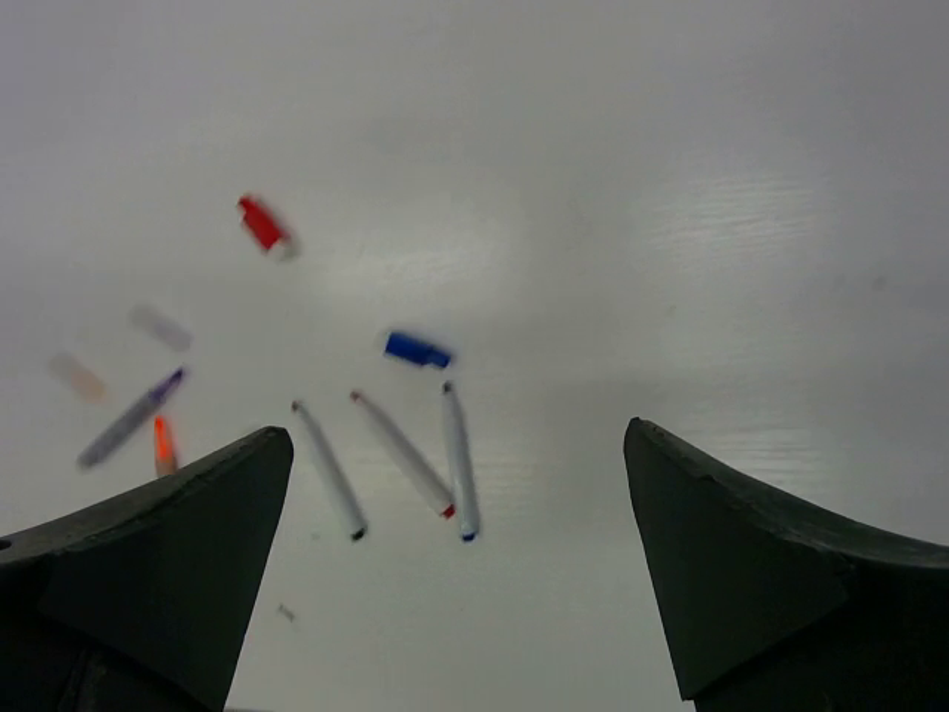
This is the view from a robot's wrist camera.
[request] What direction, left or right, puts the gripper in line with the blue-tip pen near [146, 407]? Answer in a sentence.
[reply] To line up with the blue-tip pen near [146, 407], the gripper must shift left.
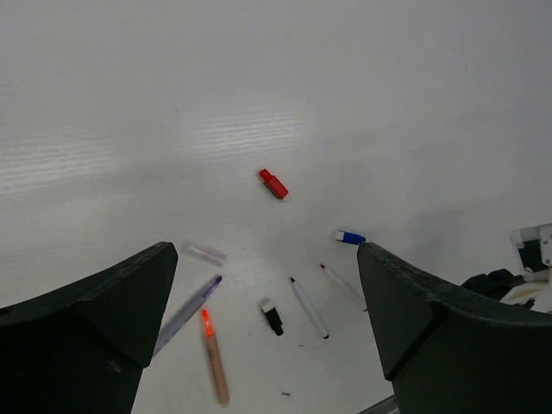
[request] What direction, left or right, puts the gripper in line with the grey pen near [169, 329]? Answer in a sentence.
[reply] To line up with the grey pen near [169, 329], the gripper must shift left.
